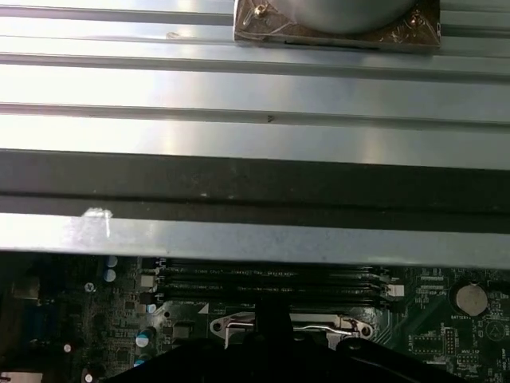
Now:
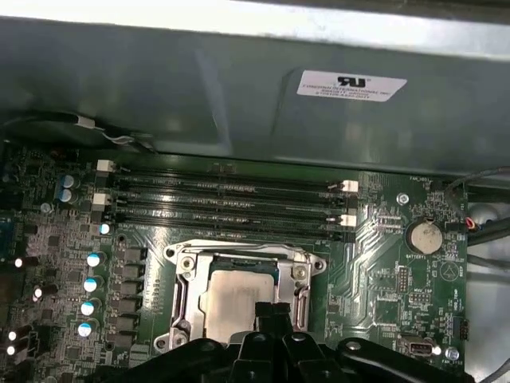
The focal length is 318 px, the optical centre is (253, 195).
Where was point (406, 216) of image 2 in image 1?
[448, 277]
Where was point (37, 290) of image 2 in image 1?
[88, 375]
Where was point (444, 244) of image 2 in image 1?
[488, 304]
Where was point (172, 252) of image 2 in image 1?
[219, 326]
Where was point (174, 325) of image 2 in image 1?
out of view
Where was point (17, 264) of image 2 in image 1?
[66, 349]
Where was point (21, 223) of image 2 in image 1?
[65, 303]
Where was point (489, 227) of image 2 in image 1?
out of view
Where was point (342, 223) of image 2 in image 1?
[388, 292]
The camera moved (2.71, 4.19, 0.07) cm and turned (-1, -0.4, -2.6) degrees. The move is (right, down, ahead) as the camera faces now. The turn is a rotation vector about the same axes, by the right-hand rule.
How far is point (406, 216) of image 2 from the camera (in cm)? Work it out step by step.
Same point in image 1: (448, 277)
Lens distortion: small
Corrected for the turn = (448, 277) rotated by (1, 0.4, 2.6) degrees = (446, 280)
Disparity in y = 280 - 216 = 64 px
Pixels from centre = 280 - 195 = 85 px
Depth = (focal length · move down - pixels from centre · move ahead) / disparity = (318 · 4.19 - 85 · 0.07) / 64 = (1332.42 - 5.95) / 64 = 1326.47 / 64 = 20.7 cm
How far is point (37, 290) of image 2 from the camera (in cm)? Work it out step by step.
Same point in image 1: (88, 375)
Lens distortion: small
Corrected for the turn = (88, 375) rotated by (1, 0.4, 2.6) degrees = (85, 360)
Disparity in y = 360 - 290 = 70 px
Pixels from centre = 360 - 195 = 165 px
Depth = (focal length · move down - pixels from centre · move ahead) / disparity = (318 · 4.19 - 165 · 0.07) / 70 = (1332.42 - 11.55) / 70 = 1320.87 / 70 = 18.9 cm
